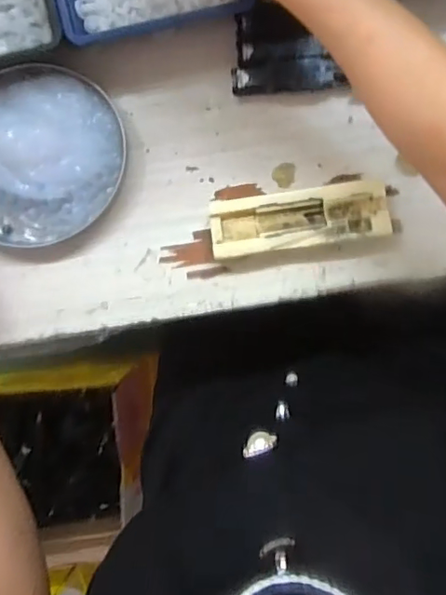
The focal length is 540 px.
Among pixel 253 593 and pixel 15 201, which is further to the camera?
pixel 15 201

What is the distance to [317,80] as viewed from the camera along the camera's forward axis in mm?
416

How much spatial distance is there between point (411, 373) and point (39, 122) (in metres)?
0.37

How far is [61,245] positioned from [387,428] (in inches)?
12.32

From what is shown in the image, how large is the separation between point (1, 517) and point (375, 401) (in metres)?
0.29

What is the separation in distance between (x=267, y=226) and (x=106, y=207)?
134 millimetres

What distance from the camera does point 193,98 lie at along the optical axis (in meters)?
0.44

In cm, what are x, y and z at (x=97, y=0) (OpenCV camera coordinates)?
(-9.4, -22.9, 39.8)

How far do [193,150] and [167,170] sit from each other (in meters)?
0.03

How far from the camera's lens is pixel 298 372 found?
1.639 ft

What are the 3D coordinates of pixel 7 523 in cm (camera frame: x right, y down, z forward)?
(-14.1, 14.7, 42.0)

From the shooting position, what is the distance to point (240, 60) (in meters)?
0.42

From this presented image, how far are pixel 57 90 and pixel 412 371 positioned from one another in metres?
0.38

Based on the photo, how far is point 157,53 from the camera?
0.45 m

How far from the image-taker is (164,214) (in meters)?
0.45

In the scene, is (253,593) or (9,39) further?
(9,39)

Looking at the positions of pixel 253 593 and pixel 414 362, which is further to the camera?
pixel 414 362

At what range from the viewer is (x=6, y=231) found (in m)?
0.46

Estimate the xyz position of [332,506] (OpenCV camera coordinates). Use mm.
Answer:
(96, 169, 473)

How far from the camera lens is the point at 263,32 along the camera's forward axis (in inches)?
15.94

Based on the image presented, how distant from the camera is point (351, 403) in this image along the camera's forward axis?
485 mm
